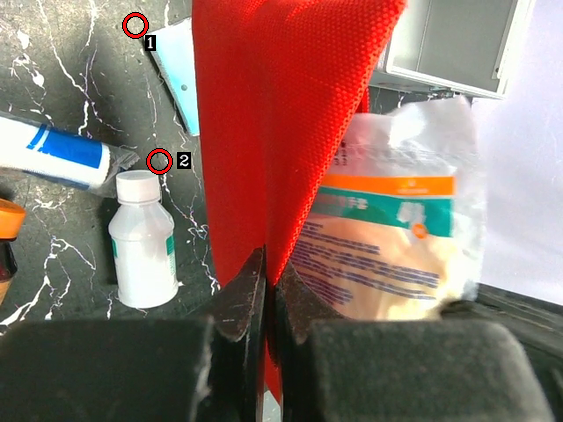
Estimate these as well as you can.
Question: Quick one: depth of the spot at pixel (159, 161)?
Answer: 276 millimetres

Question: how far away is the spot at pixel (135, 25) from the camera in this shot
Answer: 234 millimetres

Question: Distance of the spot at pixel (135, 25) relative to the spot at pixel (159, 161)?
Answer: 97 millimetres

